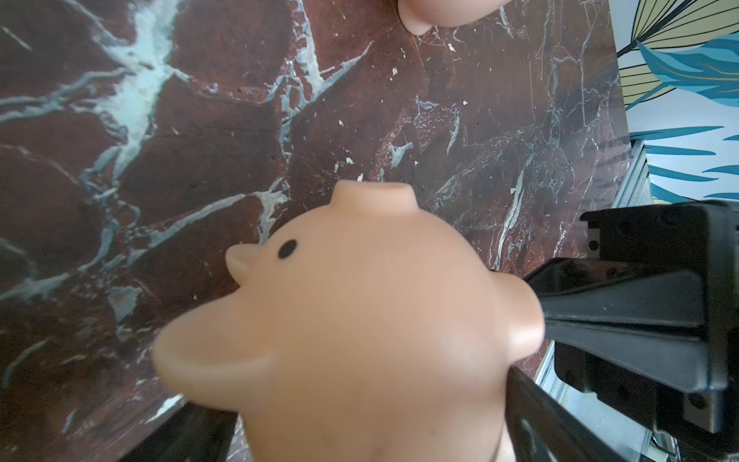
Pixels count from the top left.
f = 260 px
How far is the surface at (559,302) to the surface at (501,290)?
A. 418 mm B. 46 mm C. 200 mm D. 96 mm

B

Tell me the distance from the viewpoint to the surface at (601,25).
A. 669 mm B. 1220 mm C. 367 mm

C

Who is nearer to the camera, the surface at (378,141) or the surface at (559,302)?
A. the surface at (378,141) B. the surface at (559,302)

B

